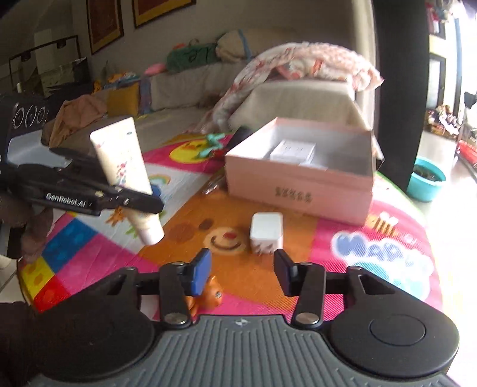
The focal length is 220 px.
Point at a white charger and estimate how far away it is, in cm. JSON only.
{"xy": [266, 234], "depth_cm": 23.7}
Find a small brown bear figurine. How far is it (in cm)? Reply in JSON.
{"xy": [213, 293], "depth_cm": 18.2}
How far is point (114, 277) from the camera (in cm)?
7.6
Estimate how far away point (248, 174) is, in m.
0.296
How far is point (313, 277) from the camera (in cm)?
8.3
